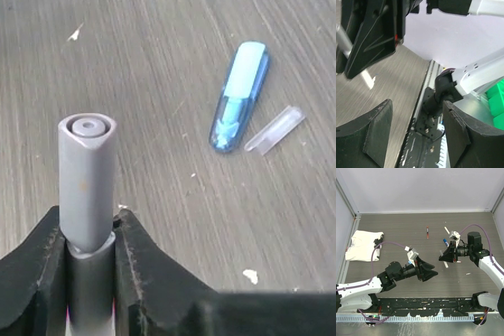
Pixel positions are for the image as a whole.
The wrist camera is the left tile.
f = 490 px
The real-world width of the grey-capped pen located at (86,171) is close to 1.2cm.
The camera is separated from the grey-capped pen located at (86,171) by 10.0cm.
